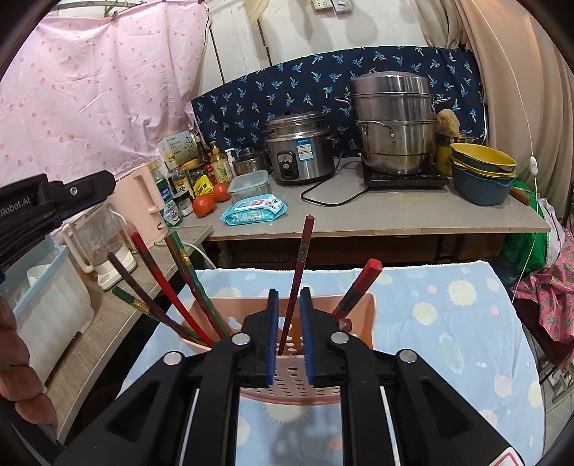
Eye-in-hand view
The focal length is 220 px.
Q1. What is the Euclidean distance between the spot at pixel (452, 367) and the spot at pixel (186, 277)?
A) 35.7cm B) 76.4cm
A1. A

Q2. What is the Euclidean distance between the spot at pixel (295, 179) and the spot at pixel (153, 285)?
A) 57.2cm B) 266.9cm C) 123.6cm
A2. A

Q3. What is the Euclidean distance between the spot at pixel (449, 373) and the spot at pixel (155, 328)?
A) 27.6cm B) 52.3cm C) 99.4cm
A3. B

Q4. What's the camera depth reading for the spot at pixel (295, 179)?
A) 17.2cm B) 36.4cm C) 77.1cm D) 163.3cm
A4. C

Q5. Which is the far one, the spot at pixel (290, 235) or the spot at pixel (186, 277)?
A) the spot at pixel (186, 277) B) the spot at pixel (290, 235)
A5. B

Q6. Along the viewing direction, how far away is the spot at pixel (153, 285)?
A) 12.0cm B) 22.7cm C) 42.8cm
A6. C

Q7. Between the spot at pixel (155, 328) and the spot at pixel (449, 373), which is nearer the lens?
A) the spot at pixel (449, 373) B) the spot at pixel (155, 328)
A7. A

